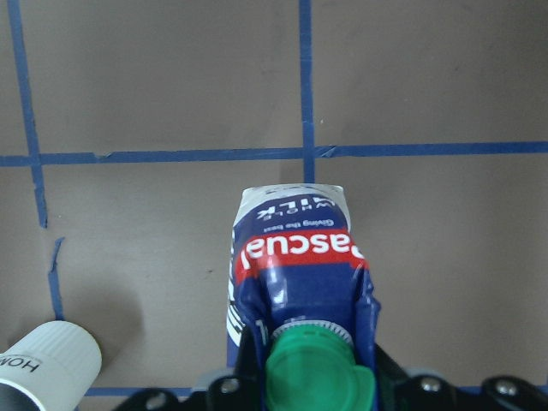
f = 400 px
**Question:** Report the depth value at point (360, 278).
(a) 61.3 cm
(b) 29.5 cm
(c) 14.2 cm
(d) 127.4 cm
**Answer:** (c) 14.2 cm

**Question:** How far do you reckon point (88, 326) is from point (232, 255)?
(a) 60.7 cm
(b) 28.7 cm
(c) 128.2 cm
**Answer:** (b) 28.7 cm

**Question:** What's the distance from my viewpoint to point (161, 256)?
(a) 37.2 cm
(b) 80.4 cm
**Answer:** (a) 37.2 cm

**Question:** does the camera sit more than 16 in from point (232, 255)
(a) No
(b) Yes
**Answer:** (a) No

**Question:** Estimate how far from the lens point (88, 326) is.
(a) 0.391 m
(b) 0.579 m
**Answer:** (a) 0.391 m

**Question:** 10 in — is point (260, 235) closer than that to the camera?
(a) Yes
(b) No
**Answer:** (a) Yes

